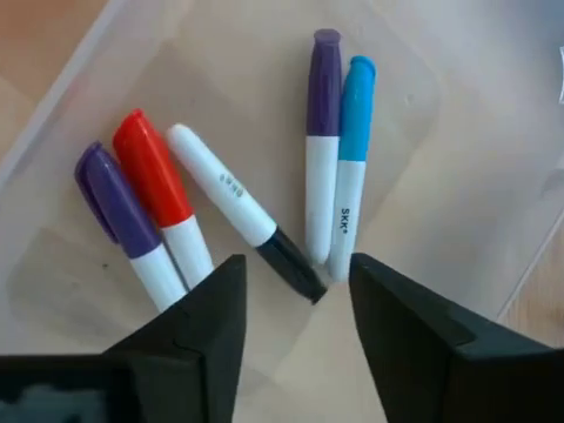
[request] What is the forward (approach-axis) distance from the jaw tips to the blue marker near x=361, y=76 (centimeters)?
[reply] Still 5.4 cm.
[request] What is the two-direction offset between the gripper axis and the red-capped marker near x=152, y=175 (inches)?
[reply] Shift 1.9 in to the left and 0.9 in up.
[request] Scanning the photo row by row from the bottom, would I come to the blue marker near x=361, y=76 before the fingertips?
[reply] No.
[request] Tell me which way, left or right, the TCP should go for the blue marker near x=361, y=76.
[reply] Hmm, right.
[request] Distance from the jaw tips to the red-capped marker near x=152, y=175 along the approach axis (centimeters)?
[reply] Around 2.5 cm forward.
